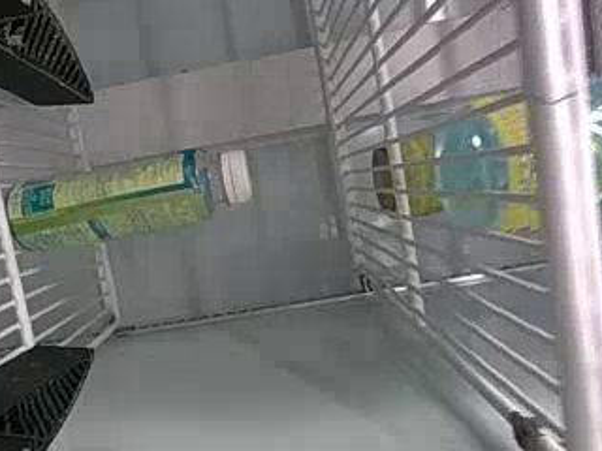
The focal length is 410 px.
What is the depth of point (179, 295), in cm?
47.6
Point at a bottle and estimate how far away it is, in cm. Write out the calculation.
Location: (153, 194)
Edge pixels: (9, 223), (249, 176)
Apparent span = √((249 - 9)² + (223 - 176)²) = 245 px
Actual span ≈ 17.9 cm
Depth = focal length × actual span / apparent span = 410 × 17.9 / 245 = 30.0 cm
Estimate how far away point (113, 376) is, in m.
0.34
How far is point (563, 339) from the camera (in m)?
0.13
